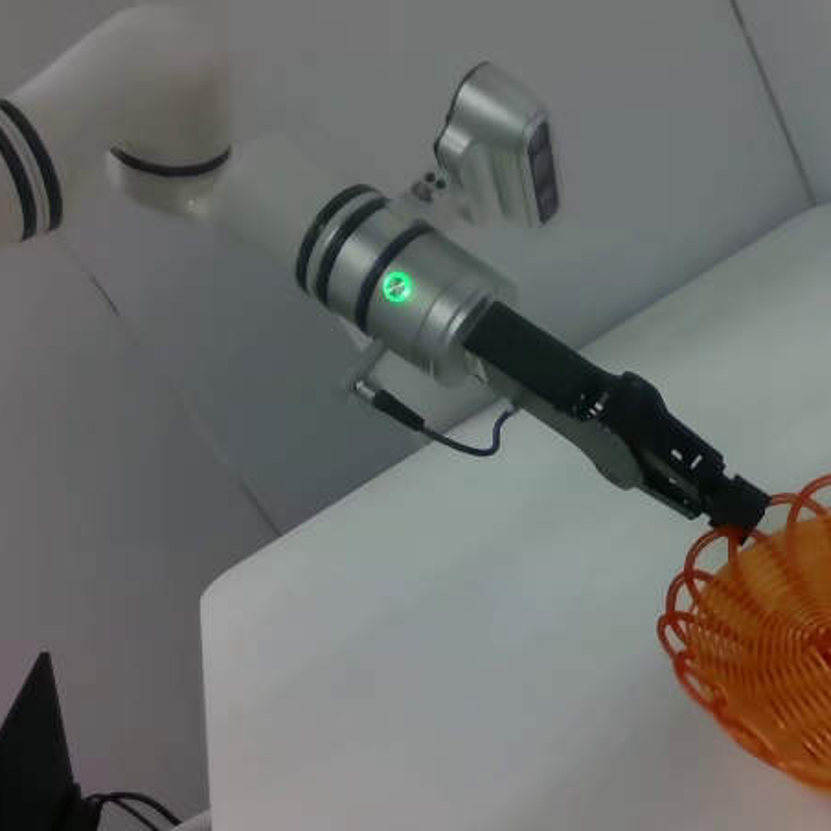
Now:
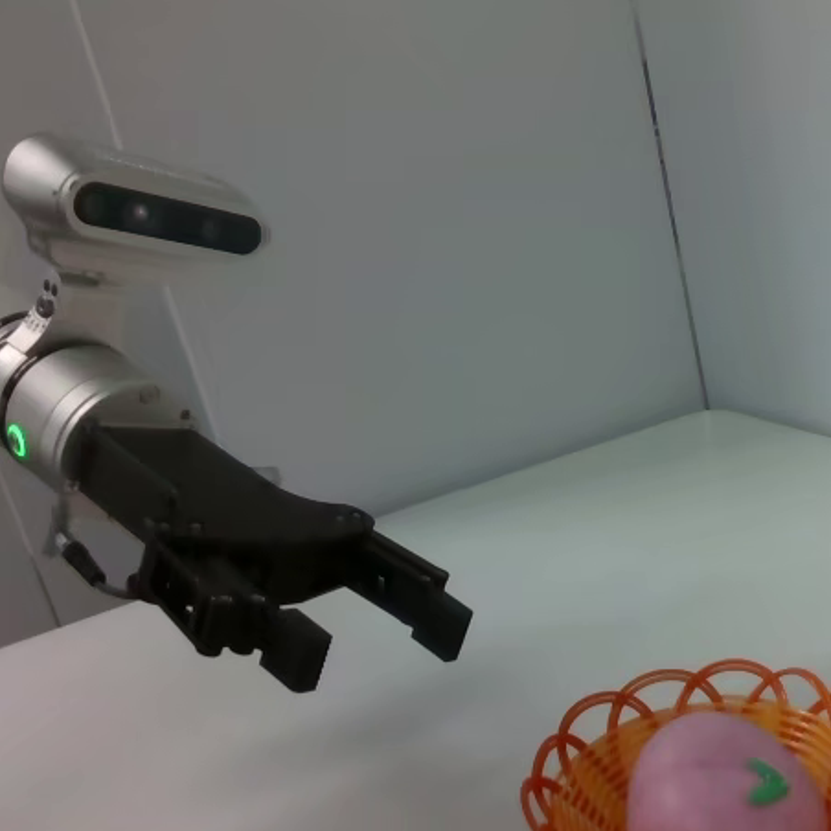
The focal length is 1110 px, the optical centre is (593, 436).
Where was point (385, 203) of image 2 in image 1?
[450, 85]
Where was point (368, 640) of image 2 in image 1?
[527, 504]
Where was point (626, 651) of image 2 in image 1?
[752, 473]
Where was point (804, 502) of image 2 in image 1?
out of view
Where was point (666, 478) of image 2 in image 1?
[777, 291]
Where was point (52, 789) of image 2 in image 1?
[296, 680]
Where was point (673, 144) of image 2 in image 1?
out of view
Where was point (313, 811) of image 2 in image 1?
[505, 663]
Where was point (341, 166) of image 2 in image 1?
[400, 60]
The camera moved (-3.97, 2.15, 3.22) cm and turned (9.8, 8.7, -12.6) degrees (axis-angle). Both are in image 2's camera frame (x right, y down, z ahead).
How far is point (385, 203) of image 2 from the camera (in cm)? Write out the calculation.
Same point in image 1: (450, 85)
Lens distortion: small
With the camera's turn undone = (450, 85) rotated by (-9.8, -8.7, 12.6) degrees = (344, 237)
Parallax in x = 344 − 385 = -41 px
Pixels from centre = 344 − 593 = -249 px
Depth = (focal length × move right − pixels from centre × move ahead) / parallax = (1110 × (-3.97) − (-249) × 3.22) / (-41) = (-4406.7 − (-801.78)) / (-41) = -3604.92 / (-41) = 87.9 cm
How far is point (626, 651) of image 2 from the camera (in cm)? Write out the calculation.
Same point in image 1: (752, 473)
Lens distortion: small
With the camera's turn undone = (752, 473) rotated by (-9.8, -8.7, 12.6) degrees = (552, 680)
Parallax in x = 552 − 626 = -74 px
Pixels from centre = 552 − 593 = -41 px
Depth = (focal length × move right − pixels from centre × move ahead) / parallax = (1110 × (-3.97) − (-41) × 3.22) / (-74) = (-4406.7 − (-132.02)) / (-74) = -4274.68 / (-74) = 57.8 cm
